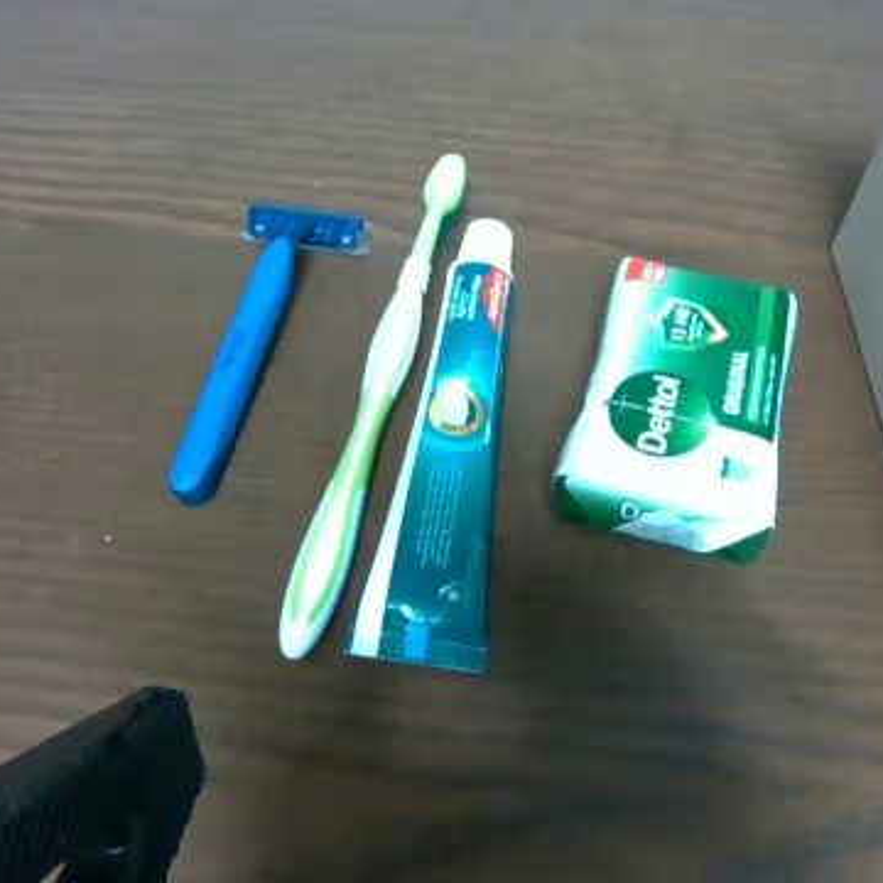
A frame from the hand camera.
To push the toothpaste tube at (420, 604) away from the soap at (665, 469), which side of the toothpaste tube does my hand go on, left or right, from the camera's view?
right
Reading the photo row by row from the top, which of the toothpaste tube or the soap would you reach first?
the soap
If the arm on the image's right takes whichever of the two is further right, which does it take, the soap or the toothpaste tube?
the soap
